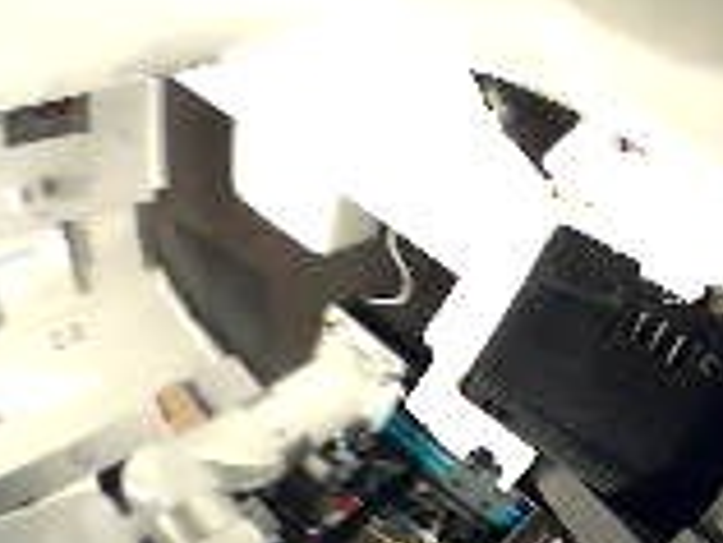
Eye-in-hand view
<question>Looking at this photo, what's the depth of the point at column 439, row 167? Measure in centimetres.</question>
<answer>37.4 centimetres</answer>
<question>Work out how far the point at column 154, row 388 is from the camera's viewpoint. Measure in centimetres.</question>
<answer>256.2 centimetres</answer>
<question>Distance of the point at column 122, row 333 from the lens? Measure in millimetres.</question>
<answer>2866 millimetres</answer>
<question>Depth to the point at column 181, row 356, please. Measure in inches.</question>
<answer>112.4 inches</answer>
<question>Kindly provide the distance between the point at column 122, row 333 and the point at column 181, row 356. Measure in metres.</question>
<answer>0.660 metres</answer>
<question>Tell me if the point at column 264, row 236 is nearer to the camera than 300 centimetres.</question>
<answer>yes</answer>
